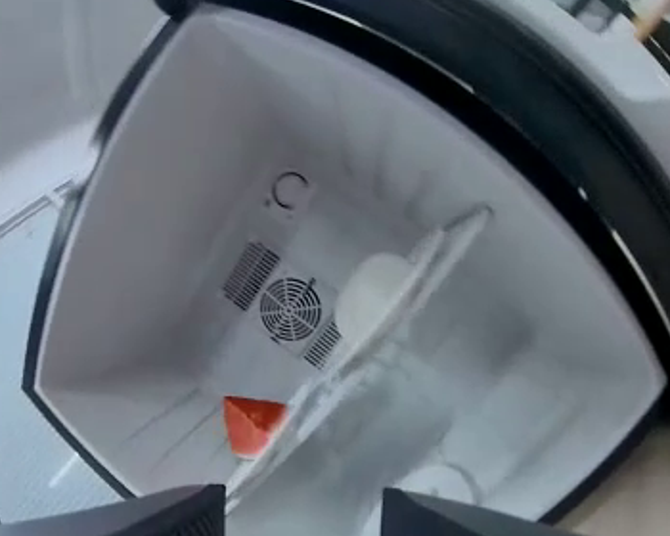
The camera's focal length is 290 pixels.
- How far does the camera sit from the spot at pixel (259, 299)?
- Roughly 37.8 centimeters.
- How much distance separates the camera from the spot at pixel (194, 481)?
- That's 22.5 centimeters.
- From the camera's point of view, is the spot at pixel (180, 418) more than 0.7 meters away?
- no
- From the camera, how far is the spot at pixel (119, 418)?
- It's about 23.4 centimeters away.
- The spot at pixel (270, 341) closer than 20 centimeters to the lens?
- no
